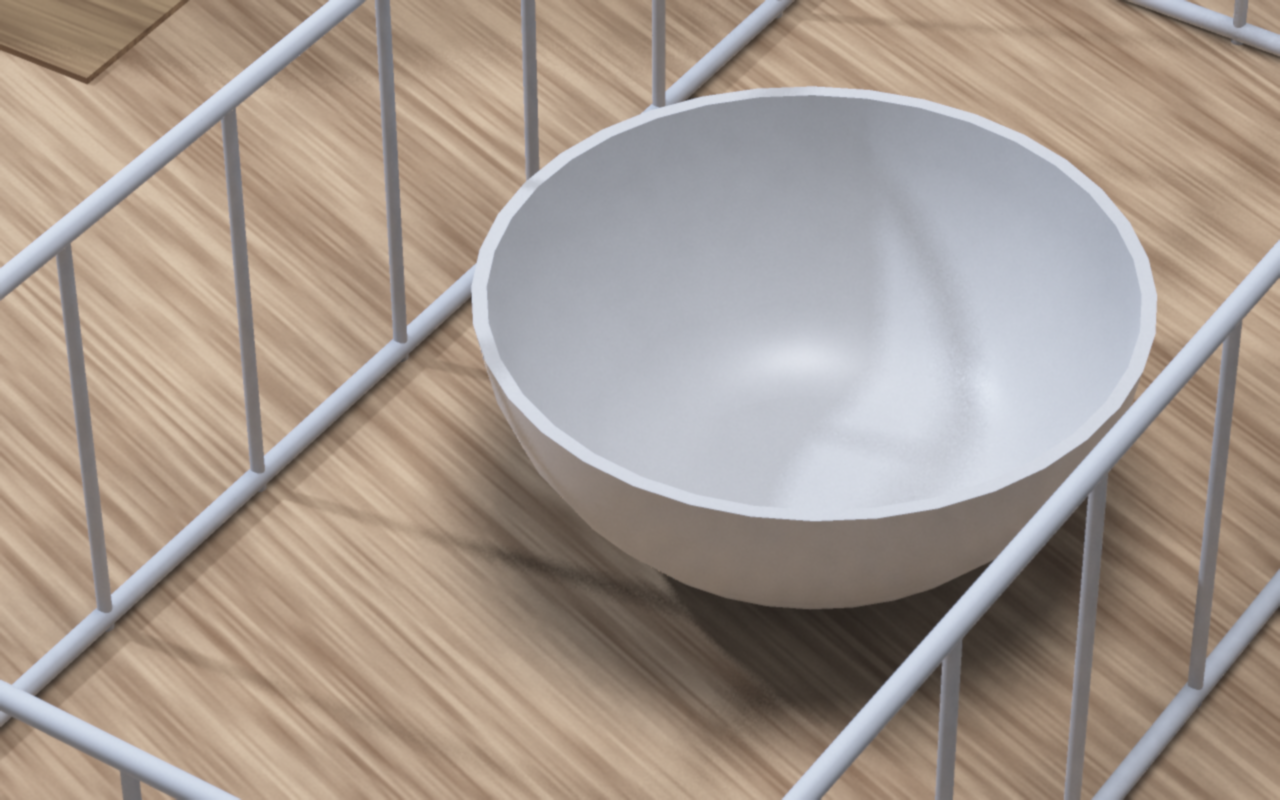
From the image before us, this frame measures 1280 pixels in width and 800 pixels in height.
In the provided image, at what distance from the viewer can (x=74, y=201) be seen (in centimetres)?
98.7

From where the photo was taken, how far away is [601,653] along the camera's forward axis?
0.875 meters

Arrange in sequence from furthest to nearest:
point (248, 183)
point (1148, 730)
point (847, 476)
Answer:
1. point (248, 183)
2. point (847, 476)
3. point (1148, 730)

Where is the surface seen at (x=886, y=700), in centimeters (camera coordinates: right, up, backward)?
(4.0, -4.9, -72.0)

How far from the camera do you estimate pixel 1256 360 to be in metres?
0.943

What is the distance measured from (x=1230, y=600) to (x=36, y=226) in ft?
0.920

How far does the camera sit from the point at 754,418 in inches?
36.34

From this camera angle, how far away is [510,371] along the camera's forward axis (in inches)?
34.76

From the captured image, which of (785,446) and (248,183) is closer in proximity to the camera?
(785,446)

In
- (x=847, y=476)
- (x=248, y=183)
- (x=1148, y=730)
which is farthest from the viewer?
(x=248, y=183)

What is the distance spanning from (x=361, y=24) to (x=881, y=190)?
16.3cm

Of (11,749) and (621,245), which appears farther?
(621,245)

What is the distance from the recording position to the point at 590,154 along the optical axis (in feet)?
2.991

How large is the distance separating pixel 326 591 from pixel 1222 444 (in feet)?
0.616

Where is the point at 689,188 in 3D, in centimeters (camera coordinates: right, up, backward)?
(1.0, 4.4, -92.9)

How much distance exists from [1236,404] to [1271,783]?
11.2 cm

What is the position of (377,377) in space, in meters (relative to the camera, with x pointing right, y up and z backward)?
(-0.056, 0.005, -0.935)

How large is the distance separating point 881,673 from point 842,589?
0.101ft

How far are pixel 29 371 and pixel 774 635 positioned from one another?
0.177m

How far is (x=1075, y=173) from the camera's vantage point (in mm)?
904

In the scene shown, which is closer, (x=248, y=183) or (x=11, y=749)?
(x=11, y=749)

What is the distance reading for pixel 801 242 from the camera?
3.071ft

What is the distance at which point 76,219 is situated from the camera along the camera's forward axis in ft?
2.682
